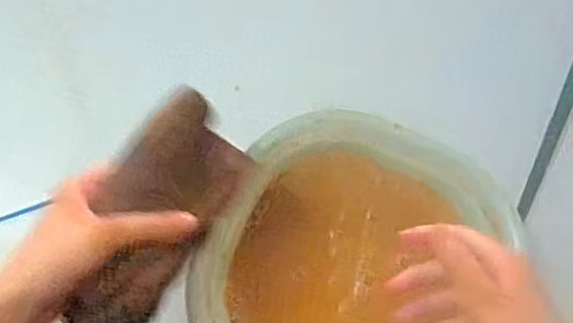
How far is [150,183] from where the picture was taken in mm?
411

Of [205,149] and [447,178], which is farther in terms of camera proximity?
[447,178]

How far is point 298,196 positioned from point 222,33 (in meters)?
0.62

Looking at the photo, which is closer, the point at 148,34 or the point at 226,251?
the point at 226,251

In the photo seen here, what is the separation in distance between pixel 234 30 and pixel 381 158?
0.60 m

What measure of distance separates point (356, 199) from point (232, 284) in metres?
0.12

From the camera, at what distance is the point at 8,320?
331mm

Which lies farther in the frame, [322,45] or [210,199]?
[322,45]

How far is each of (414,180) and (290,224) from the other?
0.11 metres

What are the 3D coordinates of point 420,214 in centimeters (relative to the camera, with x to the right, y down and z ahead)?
(11.0, 4.4, 52.5)

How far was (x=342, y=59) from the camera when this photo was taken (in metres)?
1.01

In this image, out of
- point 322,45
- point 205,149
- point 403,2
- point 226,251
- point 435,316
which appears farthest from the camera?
point 322,45

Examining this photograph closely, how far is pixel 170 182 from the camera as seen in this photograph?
1.374 feet

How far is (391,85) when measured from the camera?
0.94 m

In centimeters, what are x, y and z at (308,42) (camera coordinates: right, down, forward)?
(3.5, -19.0, 102.4)

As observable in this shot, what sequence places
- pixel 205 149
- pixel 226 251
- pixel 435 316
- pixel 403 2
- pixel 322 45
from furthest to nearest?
1. pixel 322 45
2. pixel 403 2
3. pixel 226 251
4. pixel 205 149
5. pixel 435 316

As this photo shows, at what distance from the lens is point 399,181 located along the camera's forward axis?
1.728 ft

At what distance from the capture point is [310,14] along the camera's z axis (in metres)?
1.01

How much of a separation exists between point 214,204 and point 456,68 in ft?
1.85

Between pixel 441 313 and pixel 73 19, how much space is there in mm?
814

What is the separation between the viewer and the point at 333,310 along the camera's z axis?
0.52m

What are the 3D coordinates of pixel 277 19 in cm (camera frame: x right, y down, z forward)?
(-1.6, -23.6, 106.3)

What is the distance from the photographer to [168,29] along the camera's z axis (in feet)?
3.51
